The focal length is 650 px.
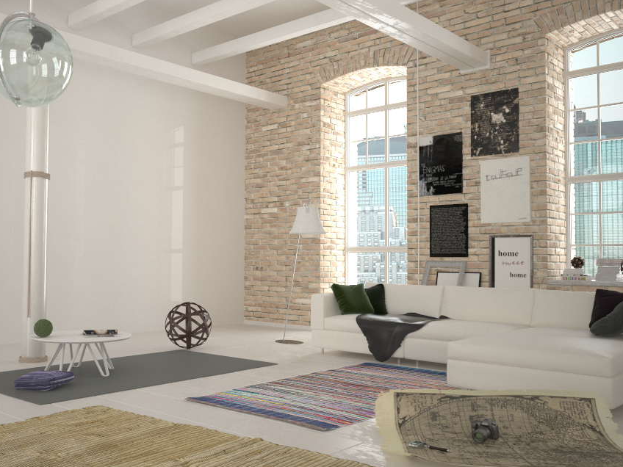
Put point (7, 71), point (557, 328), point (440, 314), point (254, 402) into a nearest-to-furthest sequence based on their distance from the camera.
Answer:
1. point (7, 71)
2. point (254, 402)
3. point (557, 328)
4. point (440, 314)

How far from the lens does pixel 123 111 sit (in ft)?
29.4

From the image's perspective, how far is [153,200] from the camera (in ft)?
30.7

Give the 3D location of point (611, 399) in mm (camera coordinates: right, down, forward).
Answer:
(1941, 1090, 4608)

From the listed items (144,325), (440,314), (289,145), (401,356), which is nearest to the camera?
(401,356)

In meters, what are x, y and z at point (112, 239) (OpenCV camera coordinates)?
(-2.74, 0.08, 8.76)

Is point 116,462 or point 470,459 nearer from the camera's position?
point 116,462

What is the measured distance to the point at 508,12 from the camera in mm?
8432

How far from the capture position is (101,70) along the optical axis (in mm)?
8675

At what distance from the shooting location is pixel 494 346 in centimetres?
509

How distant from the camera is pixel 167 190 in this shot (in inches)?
378

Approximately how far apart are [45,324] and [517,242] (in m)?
5.55

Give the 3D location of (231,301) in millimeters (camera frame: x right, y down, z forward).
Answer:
(-1313, 1111, 10628)

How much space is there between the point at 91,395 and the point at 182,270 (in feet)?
16.7

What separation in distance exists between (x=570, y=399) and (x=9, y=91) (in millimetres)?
3815

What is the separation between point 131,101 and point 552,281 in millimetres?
5928

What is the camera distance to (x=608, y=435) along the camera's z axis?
409cm

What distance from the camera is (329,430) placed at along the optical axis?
4.04m

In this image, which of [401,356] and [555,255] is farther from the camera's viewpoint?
[555,255]

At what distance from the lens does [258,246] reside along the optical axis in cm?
1072

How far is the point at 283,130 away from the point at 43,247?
16.7 ft

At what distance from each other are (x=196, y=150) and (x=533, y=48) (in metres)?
4.85

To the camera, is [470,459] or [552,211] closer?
[470,459]
